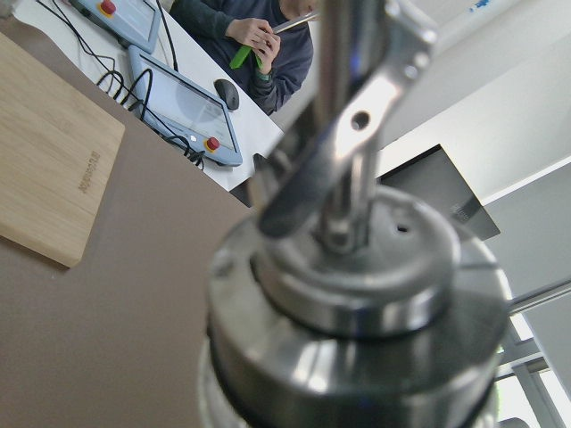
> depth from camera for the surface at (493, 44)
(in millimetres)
2120 mm.
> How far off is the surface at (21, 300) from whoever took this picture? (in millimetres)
366 mm.
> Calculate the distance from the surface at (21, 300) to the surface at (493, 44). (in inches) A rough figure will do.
94 in.
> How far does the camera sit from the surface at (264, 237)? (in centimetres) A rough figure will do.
13 cm.
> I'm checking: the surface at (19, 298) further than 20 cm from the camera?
Yes.
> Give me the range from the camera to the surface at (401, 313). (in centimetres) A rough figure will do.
12 cm.
